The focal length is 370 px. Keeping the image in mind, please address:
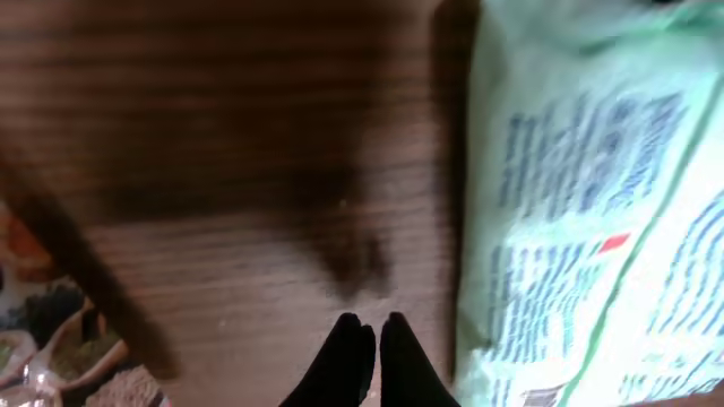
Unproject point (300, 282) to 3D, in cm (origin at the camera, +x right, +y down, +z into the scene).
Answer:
(-1.7, 2.1, 9.8)

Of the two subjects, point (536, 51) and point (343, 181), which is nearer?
point (536, 51)

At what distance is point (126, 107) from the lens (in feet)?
0.234

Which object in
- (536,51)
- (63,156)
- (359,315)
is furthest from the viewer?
(359,315)

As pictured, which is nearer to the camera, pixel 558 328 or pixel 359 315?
pixel 558 328

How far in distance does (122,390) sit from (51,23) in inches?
3.24

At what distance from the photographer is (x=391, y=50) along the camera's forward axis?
0.071m

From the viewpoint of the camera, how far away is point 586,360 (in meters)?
0.087

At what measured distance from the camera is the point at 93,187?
7.9 cm

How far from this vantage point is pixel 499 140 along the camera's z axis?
0.062 metres

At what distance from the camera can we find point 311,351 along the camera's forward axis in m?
0.113

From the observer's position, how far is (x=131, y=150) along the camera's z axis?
0.076 metres

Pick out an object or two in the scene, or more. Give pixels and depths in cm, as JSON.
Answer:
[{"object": "packet", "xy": [588, 204], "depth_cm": 6.4}]

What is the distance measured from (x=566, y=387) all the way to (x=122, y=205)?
0.118 m

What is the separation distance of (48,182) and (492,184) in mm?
91

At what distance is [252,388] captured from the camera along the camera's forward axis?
11.9cm

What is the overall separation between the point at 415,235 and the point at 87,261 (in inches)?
3.18

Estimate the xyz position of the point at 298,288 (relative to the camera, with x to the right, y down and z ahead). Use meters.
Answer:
(-0.018, 0.023, 0.099)
